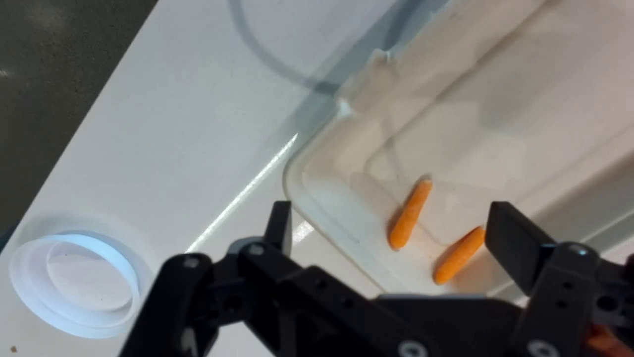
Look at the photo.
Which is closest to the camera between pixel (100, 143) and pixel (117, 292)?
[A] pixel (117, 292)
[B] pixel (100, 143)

B

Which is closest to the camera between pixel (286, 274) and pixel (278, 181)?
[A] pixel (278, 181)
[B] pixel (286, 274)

B

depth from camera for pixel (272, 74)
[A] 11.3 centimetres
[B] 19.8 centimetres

B

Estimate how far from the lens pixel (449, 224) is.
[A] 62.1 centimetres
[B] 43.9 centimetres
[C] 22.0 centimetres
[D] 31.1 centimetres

C

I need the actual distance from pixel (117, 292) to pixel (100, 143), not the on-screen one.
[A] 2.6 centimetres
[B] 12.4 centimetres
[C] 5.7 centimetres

B

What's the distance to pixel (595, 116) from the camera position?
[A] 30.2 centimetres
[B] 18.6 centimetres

B

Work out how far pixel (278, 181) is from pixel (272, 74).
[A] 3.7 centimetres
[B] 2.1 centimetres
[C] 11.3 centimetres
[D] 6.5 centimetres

D

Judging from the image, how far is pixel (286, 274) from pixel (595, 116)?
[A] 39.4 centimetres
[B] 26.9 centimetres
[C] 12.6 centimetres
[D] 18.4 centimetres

D

